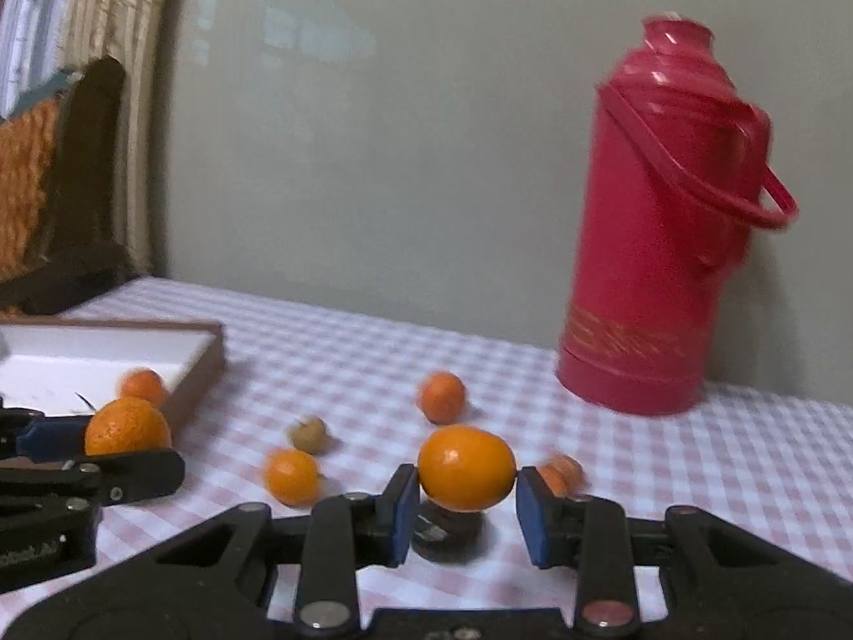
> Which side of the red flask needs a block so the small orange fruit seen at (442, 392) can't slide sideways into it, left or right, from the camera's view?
left
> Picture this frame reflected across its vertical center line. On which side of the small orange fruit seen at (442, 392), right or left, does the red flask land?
left
